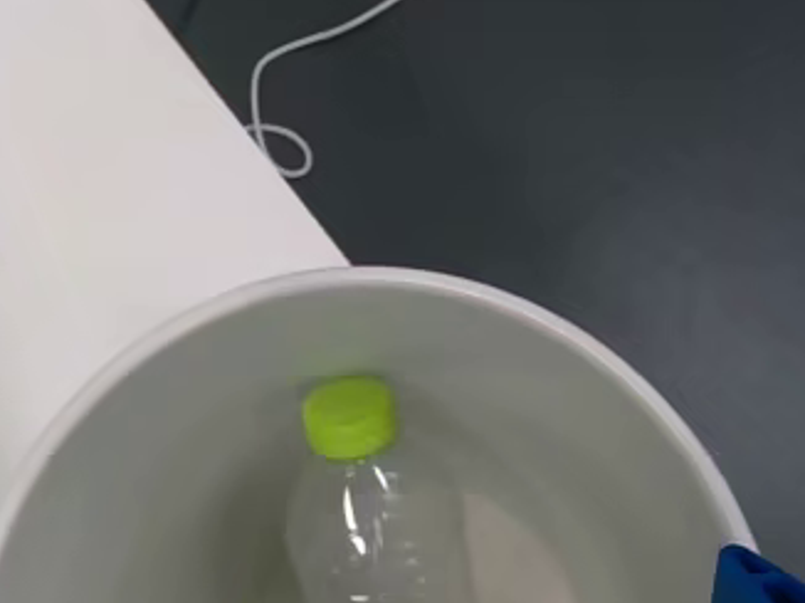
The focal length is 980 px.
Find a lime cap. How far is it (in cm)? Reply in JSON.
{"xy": [359, 413], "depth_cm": 31.7}
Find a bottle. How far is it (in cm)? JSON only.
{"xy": [379, 557], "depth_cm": 34.1}
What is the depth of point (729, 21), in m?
1.37
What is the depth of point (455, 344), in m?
0.30
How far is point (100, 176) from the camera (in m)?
0.56
